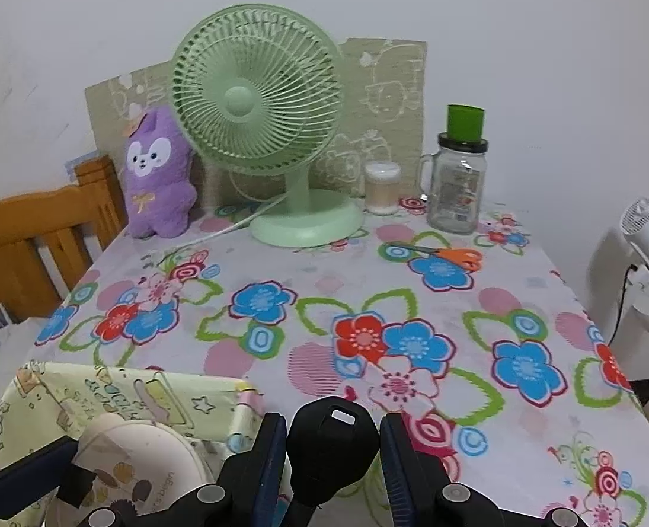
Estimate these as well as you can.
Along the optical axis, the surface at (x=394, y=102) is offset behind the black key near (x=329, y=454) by 44.4 centimetres.
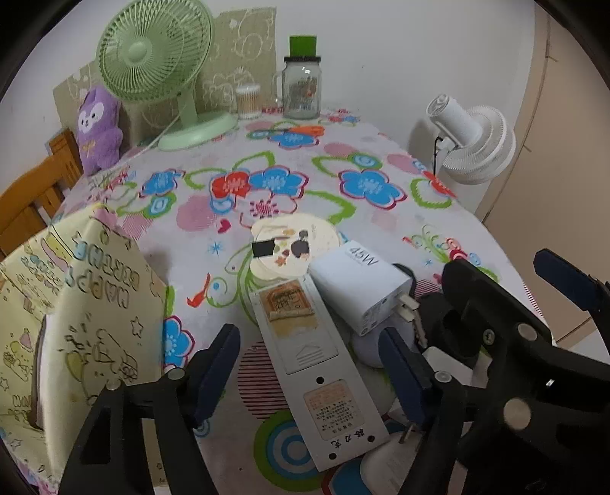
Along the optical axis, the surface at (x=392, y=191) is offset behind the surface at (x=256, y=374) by 11.8 centimetres.
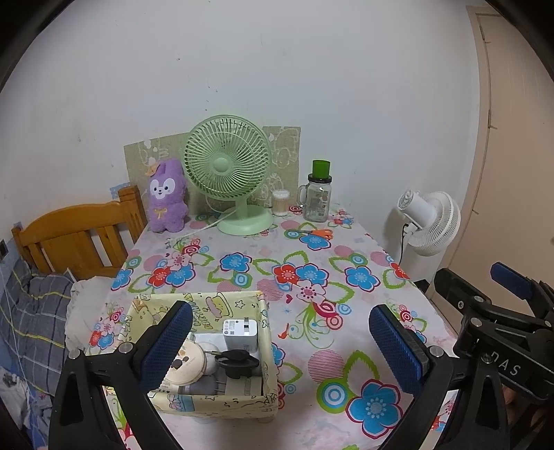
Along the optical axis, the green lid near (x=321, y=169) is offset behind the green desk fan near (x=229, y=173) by 12.4 centimetres.
